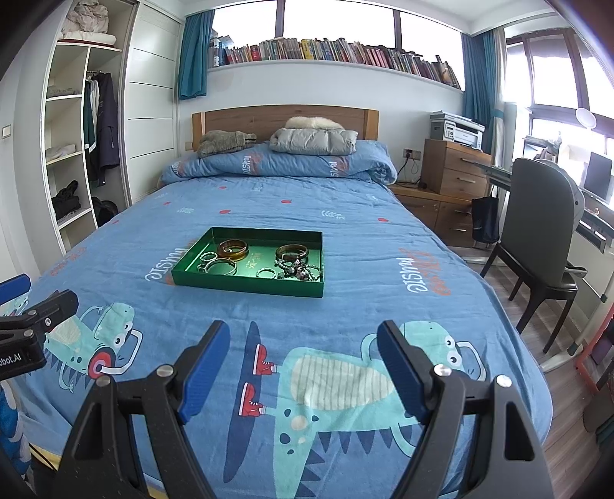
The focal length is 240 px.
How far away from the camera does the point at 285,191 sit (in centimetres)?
107.4

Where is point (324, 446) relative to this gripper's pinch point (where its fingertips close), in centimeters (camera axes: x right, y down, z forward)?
(2.2, 17.2, 7.1)

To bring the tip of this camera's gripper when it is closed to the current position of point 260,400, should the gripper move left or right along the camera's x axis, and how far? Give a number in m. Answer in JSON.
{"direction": "left", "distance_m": 0.054}

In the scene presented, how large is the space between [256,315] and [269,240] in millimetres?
266

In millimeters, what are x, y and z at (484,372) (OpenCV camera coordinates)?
(274, 174, 247)

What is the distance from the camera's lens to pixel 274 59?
142.2 centimetres

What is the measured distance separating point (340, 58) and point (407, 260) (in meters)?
1.832

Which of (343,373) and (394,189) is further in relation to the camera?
(394,189)

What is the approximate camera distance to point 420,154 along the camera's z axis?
5.677 ft

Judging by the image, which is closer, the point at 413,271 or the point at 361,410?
the point at 361,410

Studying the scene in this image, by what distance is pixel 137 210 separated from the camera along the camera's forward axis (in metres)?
0.889

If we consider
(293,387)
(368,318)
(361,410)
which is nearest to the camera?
(361,410)

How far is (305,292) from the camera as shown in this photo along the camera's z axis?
0.414m

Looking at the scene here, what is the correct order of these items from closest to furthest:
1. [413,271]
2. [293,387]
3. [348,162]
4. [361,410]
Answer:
[361,410] → [293,387] → [413,271] → [348,162]

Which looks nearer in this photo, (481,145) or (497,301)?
(497,301)

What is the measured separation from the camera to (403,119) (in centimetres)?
160.5

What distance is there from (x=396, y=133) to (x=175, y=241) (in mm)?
1856

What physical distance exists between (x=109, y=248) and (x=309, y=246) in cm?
64.0

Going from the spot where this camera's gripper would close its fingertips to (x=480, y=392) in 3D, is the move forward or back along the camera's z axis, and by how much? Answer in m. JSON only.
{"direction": "back", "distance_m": 0.071}

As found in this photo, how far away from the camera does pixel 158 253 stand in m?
0.536

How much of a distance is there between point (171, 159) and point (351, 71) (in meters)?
1.728

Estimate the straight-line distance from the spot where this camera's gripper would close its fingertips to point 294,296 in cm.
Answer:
29.1

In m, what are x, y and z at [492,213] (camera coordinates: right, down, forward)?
(1.361, -0.320, 1.280)

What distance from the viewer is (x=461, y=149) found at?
1.336m

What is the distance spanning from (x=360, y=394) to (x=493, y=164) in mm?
2067

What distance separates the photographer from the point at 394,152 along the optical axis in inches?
68.87

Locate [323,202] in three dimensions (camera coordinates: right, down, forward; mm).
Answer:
(80, -229, 953)
